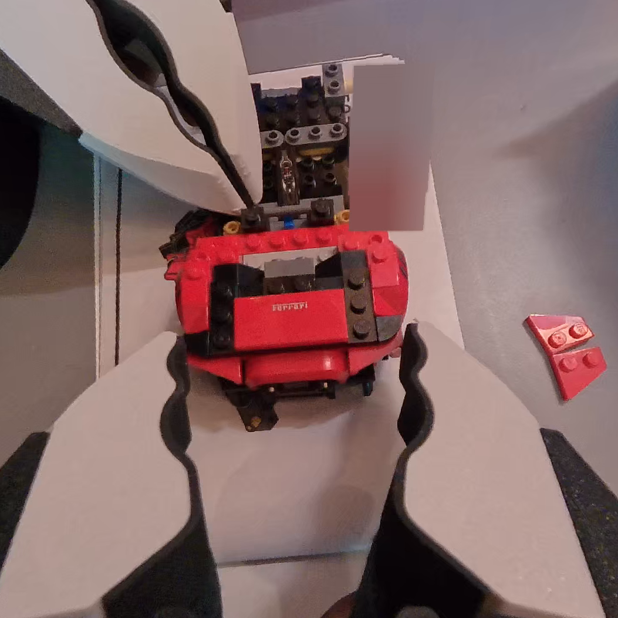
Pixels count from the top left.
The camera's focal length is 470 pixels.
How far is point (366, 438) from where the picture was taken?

6 in.

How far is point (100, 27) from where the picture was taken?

6 in.

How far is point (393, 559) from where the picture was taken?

3 in.

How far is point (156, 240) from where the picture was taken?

7 in.

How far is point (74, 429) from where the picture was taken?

3 in.

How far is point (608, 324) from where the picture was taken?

6 in.

